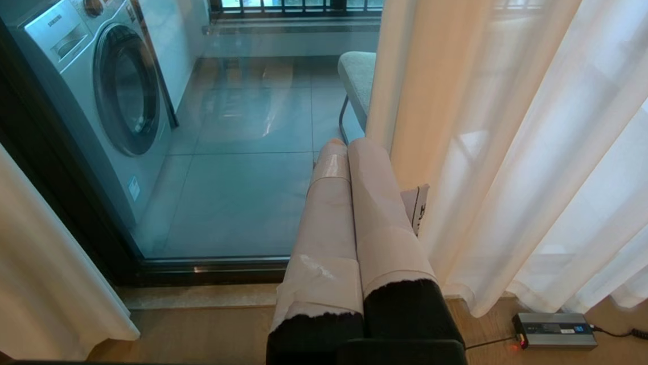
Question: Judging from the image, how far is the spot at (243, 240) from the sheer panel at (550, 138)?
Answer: Straight-line distance, the spot at (243, 240) to the sheer panel at (550, 138): 89.4 cm.

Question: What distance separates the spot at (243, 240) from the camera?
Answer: Relative to the camera, the spot at (243, 240) sits at a depth of 120.0 cm.

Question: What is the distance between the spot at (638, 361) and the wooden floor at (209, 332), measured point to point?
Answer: The spot at (638, 361) and the wooden floor at (209, 332) sit about 136.6 cm from each other.

